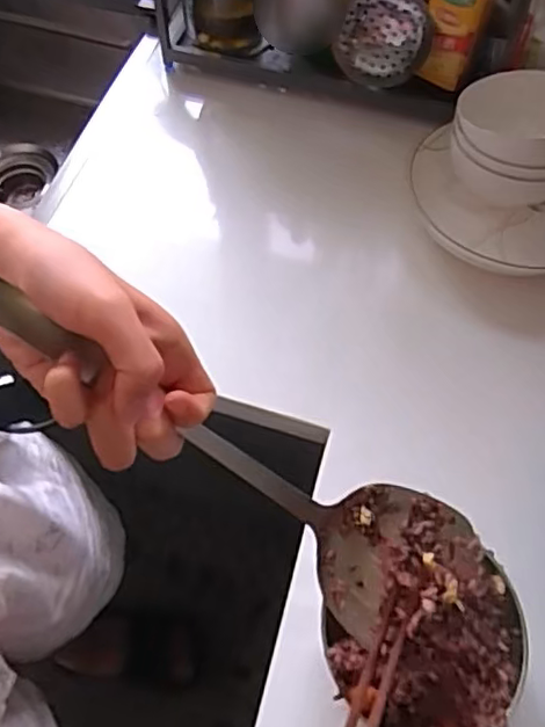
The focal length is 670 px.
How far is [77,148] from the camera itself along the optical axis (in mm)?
941

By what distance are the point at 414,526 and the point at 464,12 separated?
495 mm

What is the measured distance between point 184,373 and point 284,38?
20.72 inches

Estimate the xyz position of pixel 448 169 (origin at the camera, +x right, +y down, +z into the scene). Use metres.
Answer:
(0.193, -0.217, 0.697)

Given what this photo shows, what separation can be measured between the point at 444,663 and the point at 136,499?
0.970 m

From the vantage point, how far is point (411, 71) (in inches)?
27.51

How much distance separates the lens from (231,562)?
1354mm

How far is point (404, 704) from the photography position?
1.558ft

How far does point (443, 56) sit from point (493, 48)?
0.360 feet

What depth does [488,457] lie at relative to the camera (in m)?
1.653

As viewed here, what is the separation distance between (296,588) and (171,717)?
82.5 cm

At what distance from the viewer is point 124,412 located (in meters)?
0.320

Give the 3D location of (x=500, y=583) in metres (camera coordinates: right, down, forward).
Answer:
(0.157, 0.140, 0.506)

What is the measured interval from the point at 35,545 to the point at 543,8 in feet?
2.409

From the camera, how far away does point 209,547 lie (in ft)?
4.464

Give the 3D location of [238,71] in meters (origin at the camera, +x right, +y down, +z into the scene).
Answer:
(-0.041, -0.361, 0.753)

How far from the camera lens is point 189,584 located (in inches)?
52.94

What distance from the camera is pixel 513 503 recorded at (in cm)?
155.0
